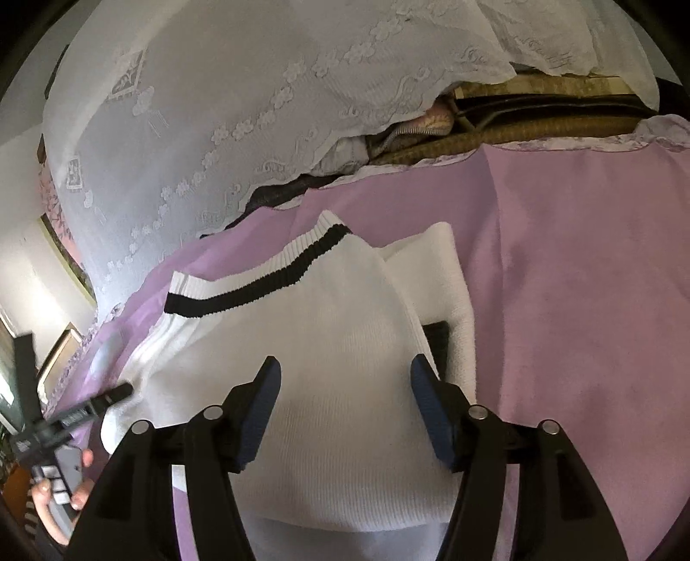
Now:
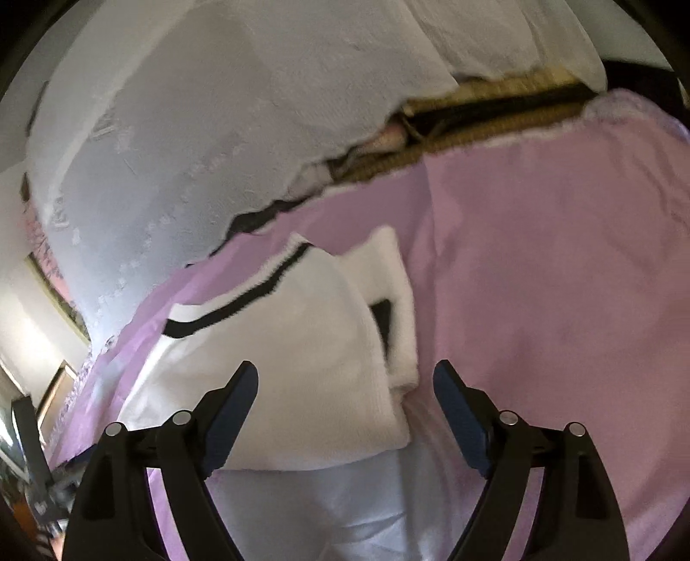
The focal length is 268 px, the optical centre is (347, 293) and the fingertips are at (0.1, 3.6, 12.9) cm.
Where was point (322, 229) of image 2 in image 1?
[359, 213]
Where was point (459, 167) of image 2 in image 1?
[523, 166]
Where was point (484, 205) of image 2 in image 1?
[554, 216]
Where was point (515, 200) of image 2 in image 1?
[586, 217]
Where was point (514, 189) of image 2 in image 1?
[584, 204]
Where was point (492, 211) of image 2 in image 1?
[559, 223]
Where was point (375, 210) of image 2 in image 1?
[422, 200]
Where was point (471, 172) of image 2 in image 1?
[535, 174]
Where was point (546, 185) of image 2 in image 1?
[615, 206]
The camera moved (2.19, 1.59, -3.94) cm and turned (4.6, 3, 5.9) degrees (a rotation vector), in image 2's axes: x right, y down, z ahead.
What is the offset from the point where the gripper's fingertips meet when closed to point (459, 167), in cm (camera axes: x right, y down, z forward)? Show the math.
Match in image 1: (523, 166)
Lens distortion: too large to triangulate
Depth ≈ 25.7 cm
Right of the camera ≈ 12.6 cm
Down from the camera ≈ -14.1 cm
From the fingertips = (right, down, depth) − fingertips = (12.6, -14.1, 25.7) − (0.1, 3.6, 12.9) = (12.5, -17.7, 12.8) cm
Is that point where the fingertips would close? no
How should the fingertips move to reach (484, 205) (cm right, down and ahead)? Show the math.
Match in image 1: (554, 216)
Lens distortion: too large to triangulate
Depth ≈ 20.9 cm
Right of the camera ≈ 12.4 cm
Down from the camera ≈ -8.0 cm
From the fingertips = (right, down, depth) − fingertips = (12.4, -8.0, 20.9) − (0.1, 3.6, 12.9) = (12.3, -11.6, 8.0) cm
Is that point where the fingertips would close? no
